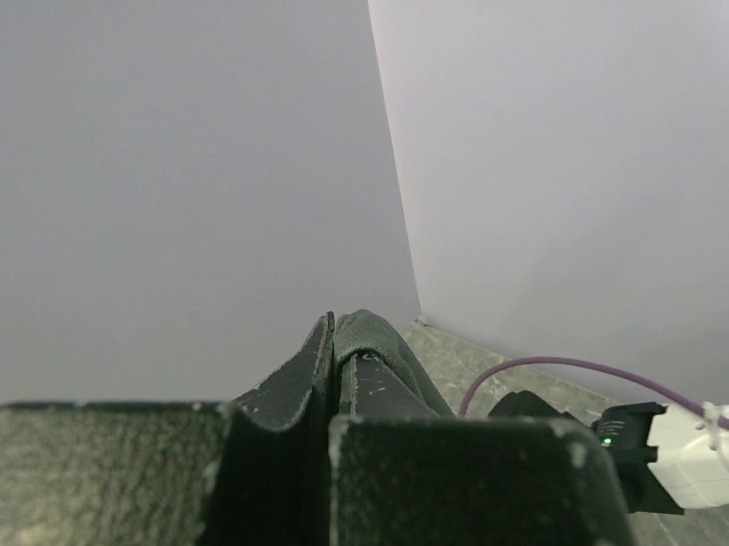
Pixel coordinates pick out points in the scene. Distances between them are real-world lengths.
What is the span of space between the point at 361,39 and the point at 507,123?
0.875 feet

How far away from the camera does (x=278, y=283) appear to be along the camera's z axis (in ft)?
2.31

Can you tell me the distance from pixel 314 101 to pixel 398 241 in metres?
0.33

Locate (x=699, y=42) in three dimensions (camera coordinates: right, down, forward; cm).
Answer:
(34.7, -24.1, 45.5)

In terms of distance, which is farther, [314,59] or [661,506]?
[314,59]

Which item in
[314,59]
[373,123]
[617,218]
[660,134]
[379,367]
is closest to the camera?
[379,367]

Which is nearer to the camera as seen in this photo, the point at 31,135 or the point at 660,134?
the point at 31,135

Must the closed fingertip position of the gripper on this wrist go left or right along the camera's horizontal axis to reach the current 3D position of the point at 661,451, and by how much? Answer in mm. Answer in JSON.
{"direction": "right", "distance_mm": 237}

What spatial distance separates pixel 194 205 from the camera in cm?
57.1

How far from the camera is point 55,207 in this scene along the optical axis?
0.46 meters

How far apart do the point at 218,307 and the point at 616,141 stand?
1.884 ft

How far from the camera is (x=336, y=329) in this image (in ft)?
0.44

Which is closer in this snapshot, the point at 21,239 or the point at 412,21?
the point at 21,239

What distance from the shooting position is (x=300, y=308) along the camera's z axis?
0.75 m

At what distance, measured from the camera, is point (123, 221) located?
0.52 m

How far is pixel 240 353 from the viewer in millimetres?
685

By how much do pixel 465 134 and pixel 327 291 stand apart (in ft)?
1.14

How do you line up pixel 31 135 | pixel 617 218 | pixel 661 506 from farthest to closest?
pixel 617 218, pixel 31 135, pixel 661 506

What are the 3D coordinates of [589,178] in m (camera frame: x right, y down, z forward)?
(0.309, -0.134, 0.603)

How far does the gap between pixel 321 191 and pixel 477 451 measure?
70.7 centimetres

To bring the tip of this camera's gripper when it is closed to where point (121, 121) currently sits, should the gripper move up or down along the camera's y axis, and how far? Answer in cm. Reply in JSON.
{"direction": "up", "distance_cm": 18.8}

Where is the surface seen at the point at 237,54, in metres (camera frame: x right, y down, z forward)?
(-0.158, -0.281, 0.558)

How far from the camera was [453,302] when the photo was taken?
3.053 feet

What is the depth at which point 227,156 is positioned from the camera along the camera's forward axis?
0.59m

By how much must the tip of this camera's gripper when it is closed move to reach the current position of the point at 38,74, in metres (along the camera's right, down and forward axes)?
(-0.304, -0.210, 0.272)

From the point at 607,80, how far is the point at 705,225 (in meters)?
0.21

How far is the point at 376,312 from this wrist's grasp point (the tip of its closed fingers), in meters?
0.76
